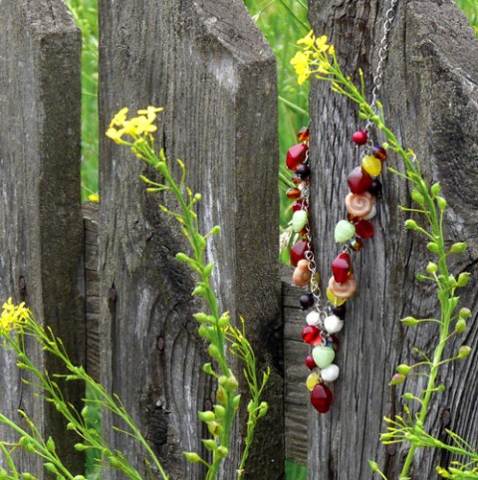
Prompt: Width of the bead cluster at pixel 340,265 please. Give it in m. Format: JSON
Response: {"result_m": 0.034}

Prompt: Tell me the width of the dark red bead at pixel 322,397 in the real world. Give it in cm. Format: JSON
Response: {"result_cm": 1.3}

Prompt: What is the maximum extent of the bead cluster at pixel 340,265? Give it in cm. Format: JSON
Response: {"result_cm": 16.3}

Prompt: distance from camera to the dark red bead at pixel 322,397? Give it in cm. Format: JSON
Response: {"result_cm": 88.7}

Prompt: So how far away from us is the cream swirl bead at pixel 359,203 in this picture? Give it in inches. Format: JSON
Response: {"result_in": 33.4}

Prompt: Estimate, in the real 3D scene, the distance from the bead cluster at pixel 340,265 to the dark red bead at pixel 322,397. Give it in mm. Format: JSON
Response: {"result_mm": 83}

